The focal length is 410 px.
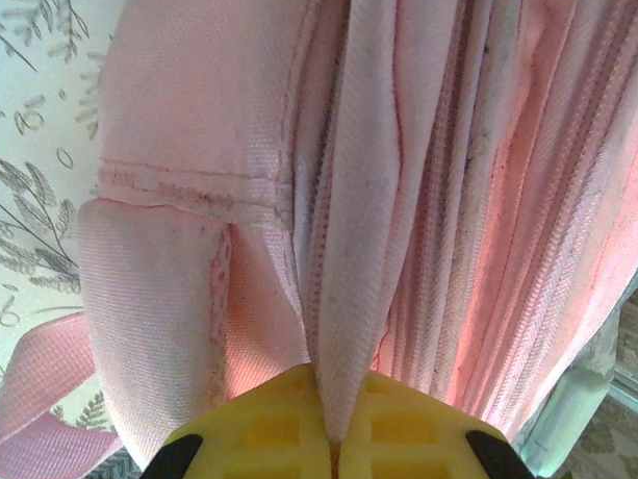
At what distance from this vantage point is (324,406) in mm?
73

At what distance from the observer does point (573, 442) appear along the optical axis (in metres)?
0.592

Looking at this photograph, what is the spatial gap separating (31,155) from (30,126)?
0.036 ft

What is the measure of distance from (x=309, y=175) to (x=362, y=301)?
1.04 inches

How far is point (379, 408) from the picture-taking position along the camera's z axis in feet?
0.233

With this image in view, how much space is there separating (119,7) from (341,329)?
15.2cm

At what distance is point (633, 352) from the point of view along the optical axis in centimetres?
72.5

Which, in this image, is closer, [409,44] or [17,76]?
[409,44]

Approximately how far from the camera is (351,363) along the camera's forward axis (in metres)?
0.072

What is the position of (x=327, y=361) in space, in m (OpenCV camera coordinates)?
(0.002, 0.022, 0.073)

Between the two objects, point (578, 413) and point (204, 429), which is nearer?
point (204, 429)

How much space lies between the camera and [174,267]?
0.295 feet

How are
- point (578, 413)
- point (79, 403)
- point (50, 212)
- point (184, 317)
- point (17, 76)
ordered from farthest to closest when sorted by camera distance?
point (578, 413) → point (79, 403) → point (50, 212) → point (17, 76) → point (184, 317)

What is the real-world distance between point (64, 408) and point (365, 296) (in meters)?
0.200

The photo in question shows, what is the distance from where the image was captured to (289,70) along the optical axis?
7.8 cm

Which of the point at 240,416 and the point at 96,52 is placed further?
the point at 96,52

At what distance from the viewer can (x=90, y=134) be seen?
162mm

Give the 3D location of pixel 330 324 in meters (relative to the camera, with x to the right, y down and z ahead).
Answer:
(0.002, 0.015, 0.073)

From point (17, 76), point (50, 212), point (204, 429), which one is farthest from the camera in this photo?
point (50, 212)

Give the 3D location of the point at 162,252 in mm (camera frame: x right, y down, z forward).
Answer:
(-35, 3, 91)

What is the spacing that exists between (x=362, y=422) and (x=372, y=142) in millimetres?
47

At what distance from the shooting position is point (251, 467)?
0.059 meters
